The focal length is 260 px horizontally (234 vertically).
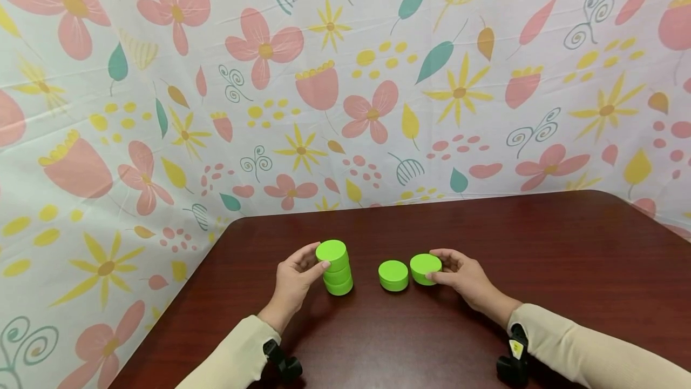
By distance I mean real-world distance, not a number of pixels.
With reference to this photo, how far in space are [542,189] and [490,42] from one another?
0.42 meters

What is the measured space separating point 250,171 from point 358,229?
34.0cm

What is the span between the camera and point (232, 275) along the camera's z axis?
23.07 inches

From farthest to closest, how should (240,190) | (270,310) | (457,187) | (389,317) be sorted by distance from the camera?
(240,190) → (457,187) → (389,317) → (270,310)

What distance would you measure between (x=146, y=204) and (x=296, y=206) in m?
0.37

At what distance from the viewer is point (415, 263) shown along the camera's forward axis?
46.1 cm

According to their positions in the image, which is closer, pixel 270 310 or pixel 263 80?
pixel 270 310

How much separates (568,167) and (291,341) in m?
0.72

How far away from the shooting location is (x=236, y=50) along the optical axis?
493 mm

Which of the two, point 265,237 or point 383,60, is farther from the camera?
point 265,237

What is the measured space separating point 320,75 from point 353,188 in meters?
0.32

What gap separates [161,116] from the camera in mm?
521

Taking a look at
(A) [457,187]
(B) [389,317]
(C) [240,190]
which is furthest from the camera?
(C) [240,190]

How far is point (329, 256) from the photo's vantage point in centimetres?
43.0

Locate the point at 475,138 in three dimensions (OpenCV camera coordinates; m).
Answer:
(0.306, -0.136, 0.561)

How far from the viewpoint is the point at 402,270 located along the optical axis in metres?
0.47

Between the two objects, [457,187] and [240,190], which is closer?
[457,187]

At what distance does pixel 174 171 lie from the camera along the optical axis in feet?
1.82

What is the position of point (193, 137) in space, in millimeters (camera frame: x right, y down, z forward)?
(-354, -158, 635)

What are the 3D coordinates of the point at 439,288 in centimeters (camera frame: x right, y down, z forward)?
(18.8, 18.9, 46.6)

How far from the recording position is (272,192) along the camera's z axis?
0.73 m

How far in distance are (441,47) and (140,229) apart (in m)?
0.64

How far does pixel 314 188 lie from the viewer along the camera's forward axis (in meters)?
0.70
